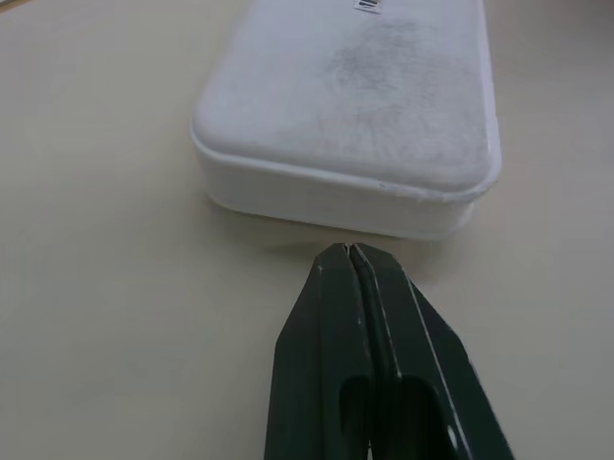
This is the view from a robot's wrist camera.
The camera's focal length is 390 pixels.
**Question:** what is distance of the white box at <356, 109> to the camera
Round it.
**Answer:** ~4 inches

**Question:** How far is point <427, 248> from where the picture was taken? Round it.
**Answer:** ~4 inches

**Question:** Any idea how far point <434, 284> is from point <339, 12>? Round it.
**Answer:** ~3 inches

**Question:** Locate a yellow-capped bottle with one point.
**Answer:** not in the image

